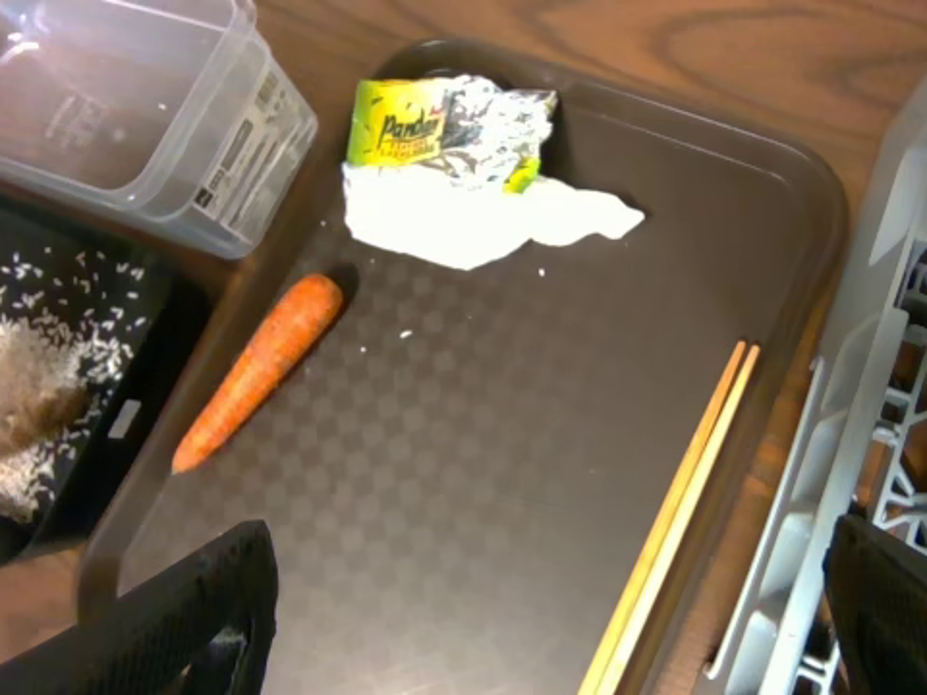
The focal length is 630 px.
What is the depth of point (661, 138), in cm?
36.8
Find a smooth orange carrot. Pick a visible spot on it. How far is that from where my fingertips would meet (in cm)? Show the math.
Where the fingertips would meet: pixel (556, 574), depth ≈ 9.5 cm
Smooth orange carrot: pixel (304, 311), depth ≈ 34.6 cm
Ahead = object depth − fingertip depth = 34.6 − 9.5 = 25.1 cm
Right of the fingertips ≈ -14.0 cm
Down from the fingertips ≈ -5.3 cm
Straight-line distance = √(ahead² + right² + down²) = √(25.1² + (-14.0)² + (-5.3)²) = 29.2 cm
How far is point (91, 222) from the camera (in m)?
0.424
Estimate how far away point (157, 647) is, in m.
0.065
